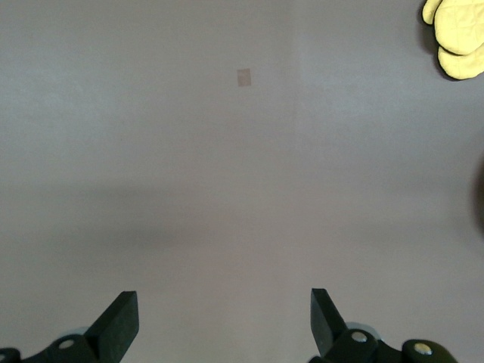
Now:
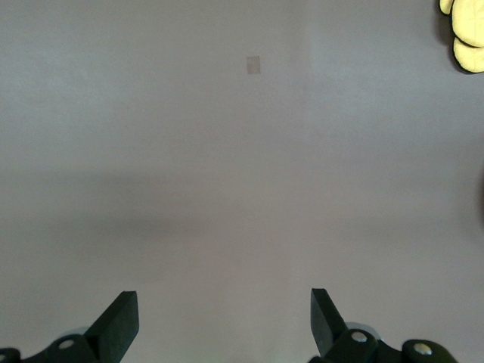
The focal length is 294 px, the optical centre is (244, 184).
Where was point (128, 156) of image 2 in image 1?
[123, 168]
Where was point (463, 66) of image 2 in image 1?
[448, 74]
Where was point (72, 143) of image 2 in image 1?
[69, 157]
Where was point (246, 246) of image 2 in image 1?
[242, 255]
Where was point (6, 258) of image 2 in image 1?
[5, 272]
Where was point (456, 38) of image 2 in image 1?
[440, 47]
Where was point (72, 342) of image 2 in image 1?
on the gripper
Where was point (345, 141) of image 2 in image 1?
[336, 149]
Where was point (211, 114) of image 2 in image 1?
[204, 126]
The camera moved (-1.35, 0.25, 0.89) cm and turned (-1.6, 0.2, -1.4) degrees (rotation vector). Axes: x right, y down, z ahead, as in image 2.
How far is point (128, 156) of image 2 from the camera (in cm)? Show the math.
Match in image 1: (123, 168)
Lens distortion: small
Corrected for the turn = (123, 168) rotated by (1.6, -0.2, 1.4) degrees = (122, 157)
Disparity in x = 122 − 128 = -6 px, too small to triangulate
Depth ≈ 53.6 cm
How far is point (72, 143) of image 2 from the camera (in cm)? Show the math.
Match in image 1: (69, 157)
Lens distortion: small
Corrected for the turn = (69, 157) rotated by (1.6, -0.2, 1.4) degrees = (68, 144)
Disparity in x = 68 − 72 = -4 px, too small to triangulate
Depth ≈ 52.8 cm
